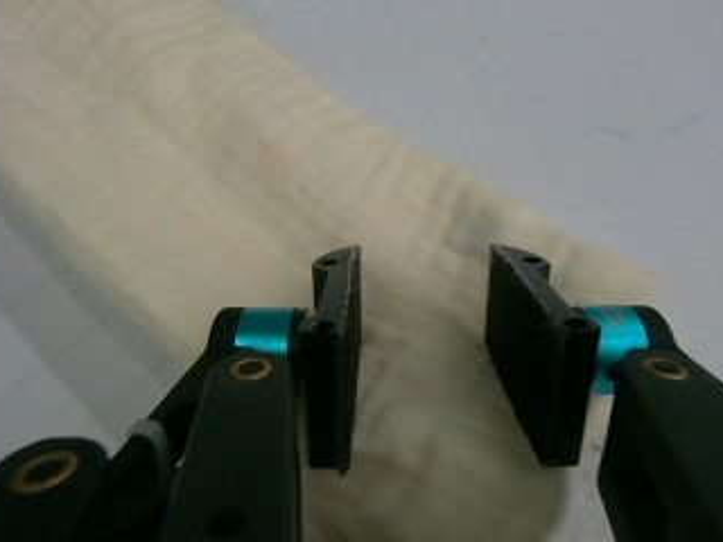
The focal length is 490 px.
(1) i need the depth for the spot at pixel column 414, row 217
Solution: roughly 0.137 metres
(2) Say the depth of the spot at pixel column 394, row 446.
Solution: roughly 0.108 metres
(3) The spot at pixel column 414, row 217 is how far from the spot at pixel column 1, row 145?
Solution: roughly 0.125 metres
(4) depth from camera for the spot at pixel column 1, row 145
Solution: roughly 0.148 metres
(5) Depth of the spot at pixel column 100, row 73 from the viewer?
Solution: roughly 0.164 metres
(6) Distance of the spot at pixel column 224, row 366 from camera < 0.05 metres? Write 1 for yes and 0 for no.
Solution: 0
